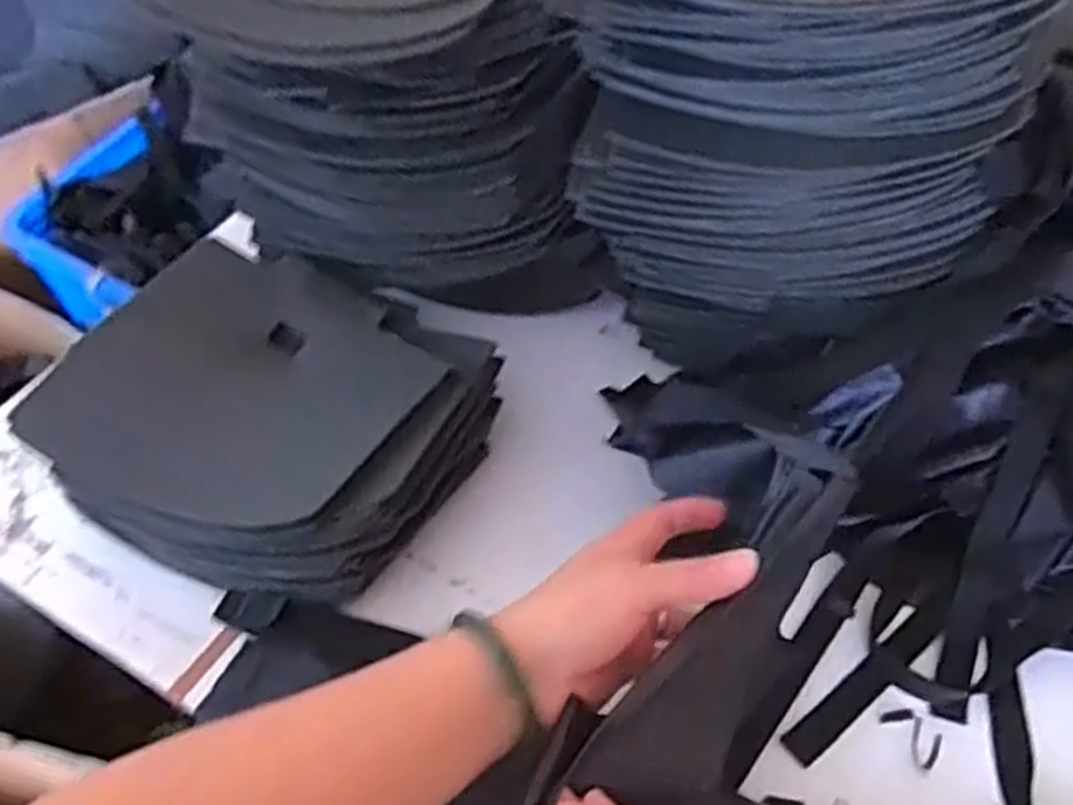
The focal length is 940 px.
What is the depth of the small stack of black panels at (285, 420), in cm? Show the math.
Edges: (70, 348), (441, 507)
Actual size ~ 26.3 cm
Size in pixels = sqrt((441 - 70)**2 + (507 - 348)**2) = 404 px
Distance from the camera = focal length * actual size / size in pixels = 940 * 26.3 / 404 = 61.2 cm
